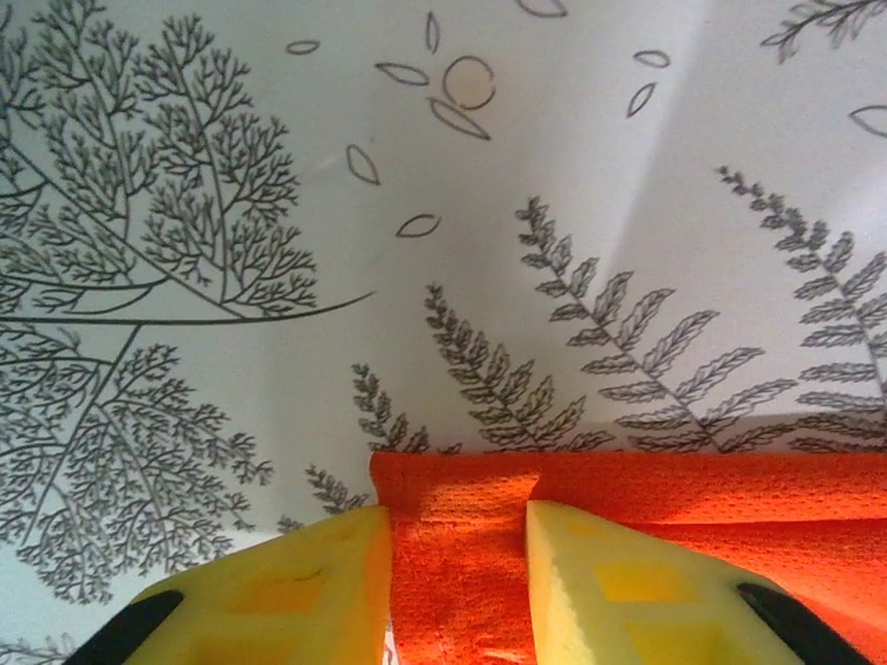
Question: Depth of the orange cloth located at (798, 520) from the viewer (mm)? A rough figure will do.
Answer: 86 millimeters

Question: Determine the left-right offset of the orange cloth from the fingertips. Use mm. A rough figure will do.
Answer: right: 55 millimeters

